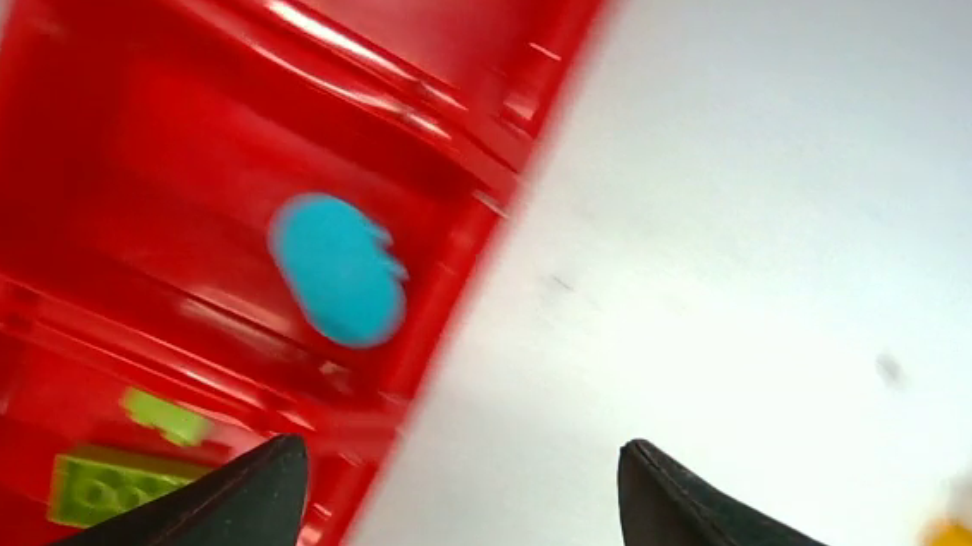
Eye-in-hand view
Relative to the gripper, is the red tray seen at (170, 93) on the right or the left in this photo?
left
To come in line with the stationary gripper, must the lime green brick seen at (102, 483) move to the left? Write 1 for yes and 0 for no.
0
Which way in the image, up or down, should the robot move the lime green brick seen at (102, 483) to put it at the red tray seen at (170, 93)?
up
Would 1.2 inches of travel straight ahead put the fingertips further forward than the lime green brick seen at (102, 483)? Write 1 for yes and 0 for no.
0
